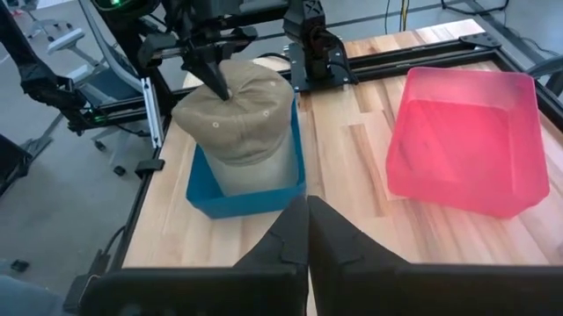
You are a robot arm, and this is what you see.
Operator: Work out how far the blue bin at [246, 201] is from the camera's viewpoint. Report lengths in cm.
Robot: 43.2 centimetres.
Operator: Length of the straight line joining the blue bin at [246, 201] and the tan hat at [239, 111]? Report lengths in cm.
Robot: 13.5 centimetres.
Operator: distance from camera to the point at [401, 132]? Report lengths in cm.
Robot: 50.5 centimetres.
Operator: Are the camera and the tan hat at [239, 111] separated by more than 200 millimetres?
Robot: Yes.
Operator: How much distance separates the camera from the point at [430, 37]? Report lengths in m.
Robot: 0.690 metres.
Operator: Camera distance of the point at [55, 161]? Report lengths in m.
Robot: 2.075 metres.
